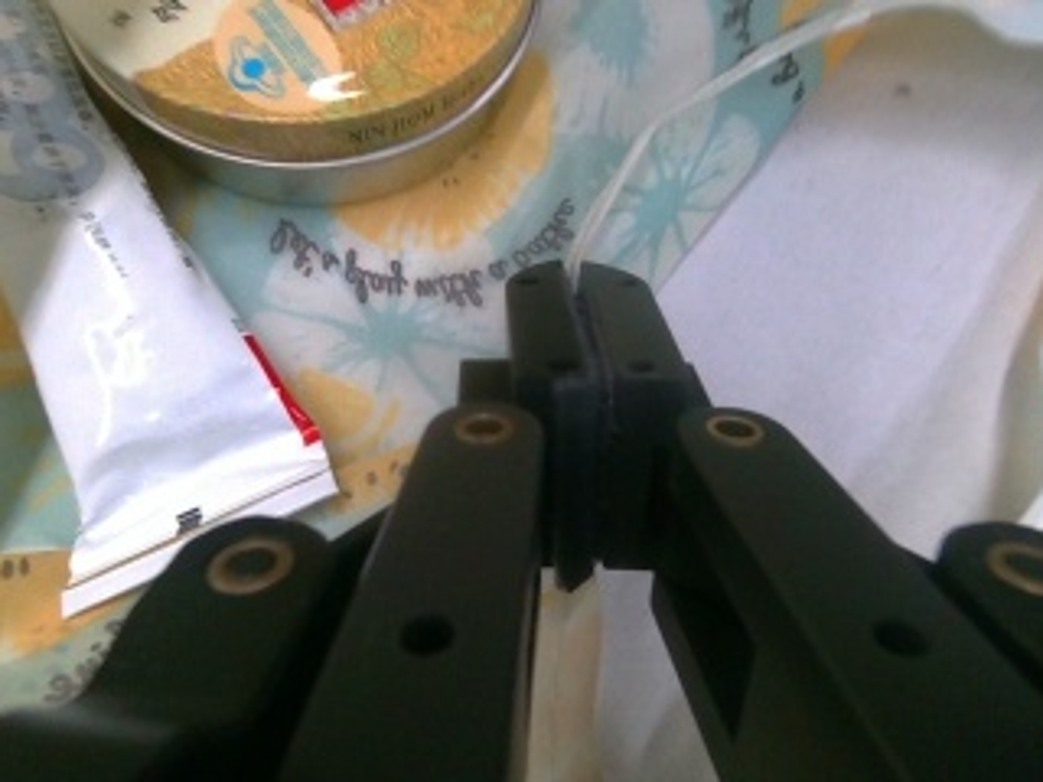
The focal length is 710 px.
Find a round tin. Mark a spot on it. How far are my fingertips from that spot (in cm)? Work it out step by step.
Where the fingertips would meet: pixel (552, 360), depth ≈ 10.8 cm
Round tin: pixel (317, 99), depth ≈ 9.4 cm
Forward = object depth - fingertip depth = 9.4 - 10.8 = -1.4 cm
Right of the fingertips ≈ -3.2 cm
Down from the fingertips ≈ -3.4 cm
Total distance = √(forward² + right² + down²) = √((-1.4)² + (-3.2)² + (-3.4)²) = 4.9 cm
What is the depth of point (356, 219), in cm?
11.1
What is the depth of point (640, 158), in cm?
12.0
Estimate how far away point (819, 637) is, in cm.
4.5
